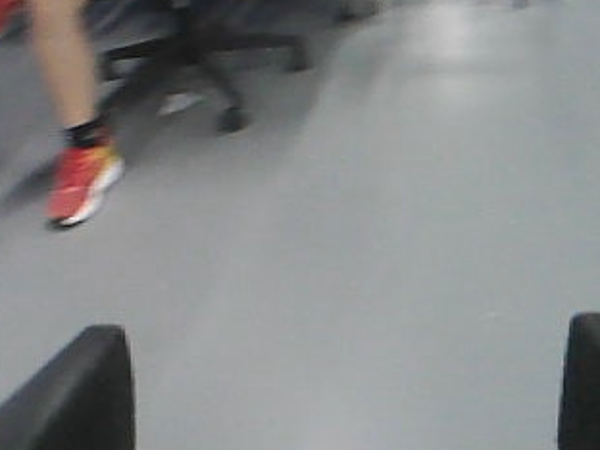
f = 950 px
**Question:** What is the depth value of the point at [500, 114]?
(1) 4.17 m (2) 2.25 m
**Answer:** (2)

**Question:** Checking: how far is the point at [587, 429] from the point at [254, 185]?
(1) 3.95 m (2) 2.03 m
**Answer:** (2)

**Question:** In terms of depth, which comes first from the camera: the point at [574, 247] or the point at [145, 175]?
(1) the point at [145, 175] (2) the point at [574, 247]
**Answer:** (2)

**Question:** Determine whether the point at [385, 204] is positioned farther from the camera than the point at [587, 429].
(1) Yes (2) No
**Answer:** (1)

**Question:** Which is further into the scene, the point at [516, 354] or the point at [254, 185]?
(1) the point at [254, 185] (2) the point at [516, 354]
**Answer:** (1)

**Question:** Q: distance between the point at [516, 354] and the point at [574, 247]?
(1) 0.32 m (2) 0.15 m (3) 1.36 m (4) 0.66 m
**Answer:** (1)

